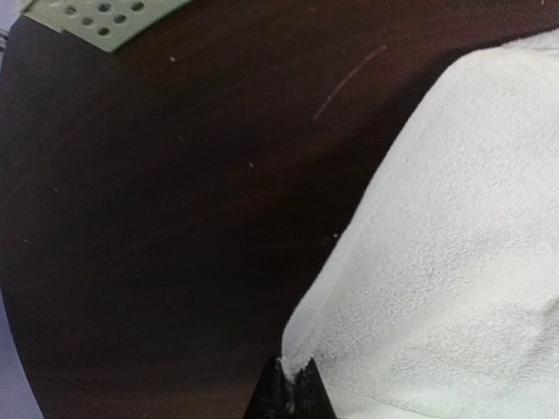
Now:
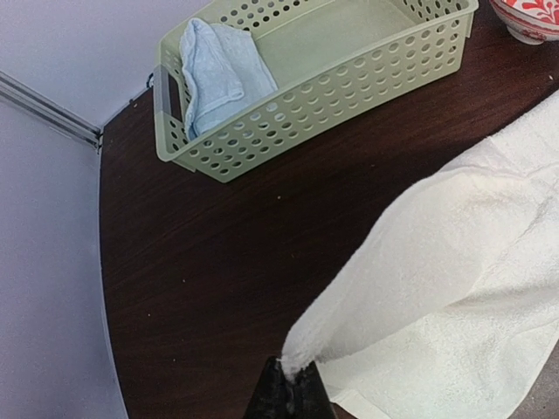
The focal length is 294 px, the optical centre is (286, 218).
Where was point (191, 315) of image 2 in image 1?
[62, 236]
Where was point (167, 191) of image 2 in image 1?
[52, 79]
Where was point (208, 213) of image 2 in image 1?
[87, 95]
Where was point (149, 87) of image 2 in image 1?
out of view
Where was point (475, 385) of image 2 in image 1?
[469, 365]
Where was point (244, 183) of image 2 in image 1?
[134, 49]
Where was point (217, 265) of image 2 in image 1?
[90, 163]
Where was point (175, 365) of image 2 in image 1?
[51, 306]
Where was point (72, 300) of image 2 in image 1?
out of view
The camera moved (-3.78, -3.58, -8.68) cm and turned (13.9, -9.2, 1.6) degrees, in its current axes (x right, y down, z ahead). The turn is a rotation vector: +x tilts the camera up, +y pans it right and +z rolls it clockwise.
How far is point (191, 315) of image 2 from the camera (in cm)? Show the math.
Same point in image 1: (62, 236)
Lens distortion: too large to triangulate
Depth ≈ 27.1 cm
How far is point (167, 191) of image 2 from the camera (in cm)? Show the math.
Same point in image 1: (52, 79)
Lens distortion: too large to triangulate
Depth ≈ 32.8 cm
